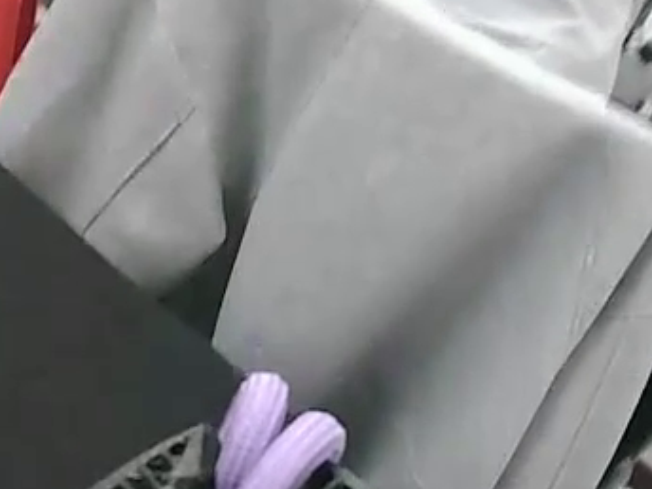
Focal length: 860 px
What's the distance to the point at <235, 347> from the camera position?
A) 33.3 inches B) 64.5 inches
A
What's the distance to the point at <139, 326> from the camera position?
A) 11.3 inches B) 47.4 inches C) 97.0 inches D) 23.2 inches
D
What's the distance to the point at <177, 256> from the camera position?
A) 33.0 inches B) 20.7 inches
A
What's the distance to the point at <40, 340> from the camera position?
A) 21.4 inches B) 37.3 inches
A
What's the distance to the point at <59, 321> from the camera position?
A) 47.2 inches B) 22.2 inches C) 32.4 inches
B
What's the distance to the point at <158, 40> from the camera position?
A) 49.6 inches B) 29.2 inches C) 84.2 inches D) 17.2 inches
B
